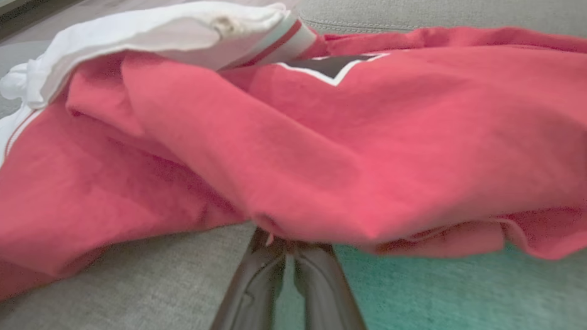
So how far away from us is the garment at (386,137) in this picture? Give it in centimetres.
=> approx. 10.1 cm
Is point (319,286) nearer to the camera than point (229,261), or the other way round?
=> point (319,286)
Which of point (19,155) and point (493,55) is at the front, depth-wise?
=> point (19,155)
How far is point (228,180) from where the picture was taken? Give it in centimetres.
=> approx. 9.0 cm
